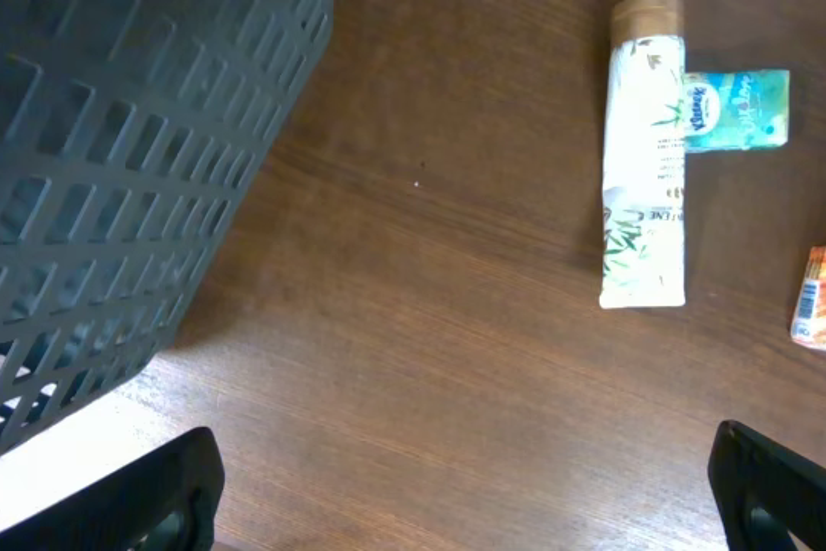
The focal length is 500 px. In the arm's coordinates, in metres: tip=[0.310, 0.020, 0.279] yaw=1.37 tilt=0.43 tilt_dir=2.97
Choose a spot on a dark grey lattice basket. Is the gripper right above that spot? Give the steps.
Dark grey lattice basket: at (117, 199)
Where the gripper would land: (474, 311)
Error right in the picture ≈ -0.162 m
Error up in the picture ≈ 0.064 m
Picture right, in the arm's axes = (cos(yaw), sin(yaw)) = (cos(1.37), sin(1.37)) = (0.199, 0.980)
Picture up, in the arm's axes = (-sin(yaw), cos(yaw)) = (-0.980, 0.199)
Move = error right * picture right + error up * picture up = -0.162 * (0.199, 0.980) + 0.064 * (-0.980, 0.199) = (-0.095, -0.146) m
Goal = tip + move = (0.310, 0.020) + (-0.095, -0.146) = (0.215, -0.126) m
Length of the move = sqrt((-0.095)^2 + (-0.146)^2) = 0.174 m
Lined up (within 0.02 m)? 0.174 >= 0.02, so no
